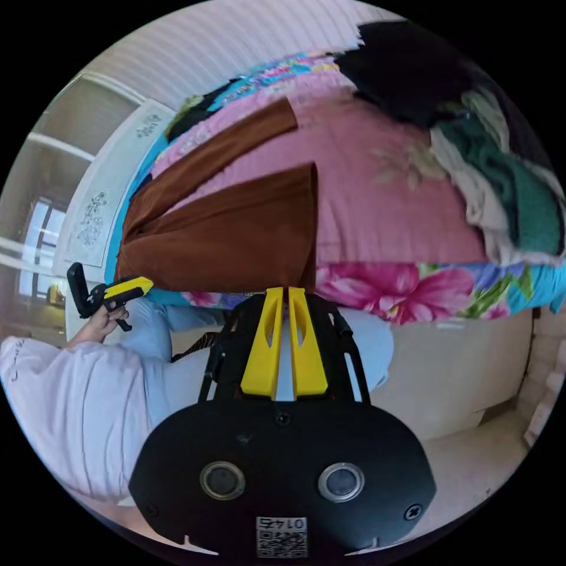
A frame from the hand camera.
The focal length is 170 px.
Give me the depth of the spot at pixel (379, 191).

Around 16.9 centimeters.

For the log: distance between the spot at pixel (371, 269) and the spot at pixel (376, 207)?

Around 7.8 centimeters.

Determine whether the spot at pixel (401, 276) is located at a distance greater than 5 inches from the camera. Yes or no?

yes

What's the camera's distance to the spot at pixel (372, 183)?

17.2 centimeters or so.

